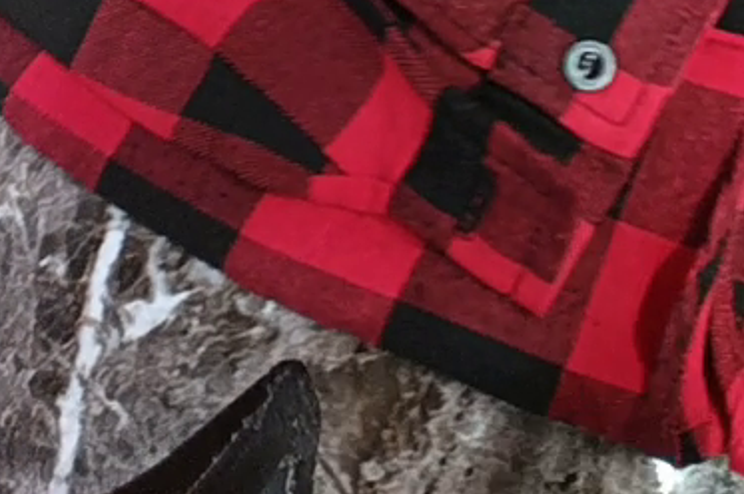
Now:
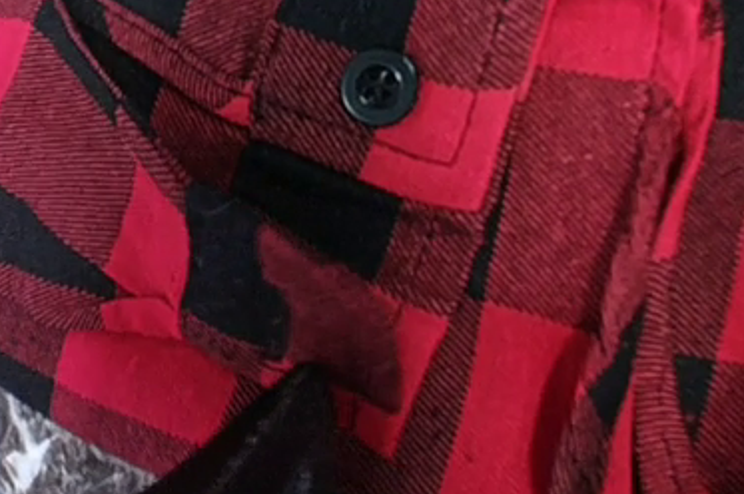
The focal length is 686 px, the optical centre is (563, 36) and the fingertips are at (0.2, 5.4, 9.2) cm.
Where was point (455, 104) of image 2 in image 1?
[632, 88]
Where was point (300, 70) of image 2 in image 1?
[537, 41]
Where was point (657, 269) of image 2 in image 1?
[736, 216]
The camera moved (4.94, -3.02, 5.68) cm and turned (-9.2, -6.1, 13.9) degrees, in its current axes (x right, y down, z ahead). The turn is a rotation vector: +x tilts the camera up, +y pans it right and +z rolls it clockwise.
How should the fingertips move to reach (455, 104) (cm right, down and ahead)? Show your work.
In image 1: (632, 88)
Lens distortion: small
Corrected for the turn = (632, 88) rotated by (9.2, 6.1, -13.9) degrees = (704, -49)
Parallax in x = 704 − 455 = 249 px
Pixels from centre = 704 − 563 = 141 px
Depth = (focal length × move right − pixels from centre × move ahead) ÷ parallax = (686 × 4.94 − 141 × 5.68) ÷ 249 = (3388.84 − 800.88) ÷ 249 = 2587.96 ÷ 249 = 10.4 cm
Right of the camera = (x − centre x) × depth ÷ focal length = (455 − 563) × 10.4 ÷ 686 = -1.6 cm
Down from the camera = (y − centre y) × depth ÷ focal length = (104 − 36) × 10.4 ÷ 686 = 1.0 cm
Offset = (right, down, depth) − fingertips = (-1.6, 1.0, 10.4) − (0.2, 5.4, 9.2) = (-1.8, -4.4, 1.2) cm
Between the fingers? no
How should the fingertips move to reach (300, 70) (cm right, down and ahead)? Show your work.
In image 1: (537, 41)
Lens distortion: small
Corrected for the turn = (537, 41) rotated by (9.2, 6.1, -13.9) degrees = (598, -72)
Parallax in x = 598 − 300 = 298 px
Pixels from centre = 598 − 563 = 35 px
Depth = (focal length × move right − pixels from centre × move ahead) ÷ parallax = (686 × 4.94 − 35 × 5.68) ÷ 298 = (3388.84 − 198.8) ÷ 298 = 3190.04 ÷ 298 = 10.7 cm
Right of the camera ≈ -4.3 cm
Down from the camera ≈ 0.6 cm
Offset = (right, down, depth) − fingertips = (-4.3, 0.6, 10.7) − (0.2, 5.4, 9.2) = (-4.5, -4.8, 1.5) cm
Between the fingers? no
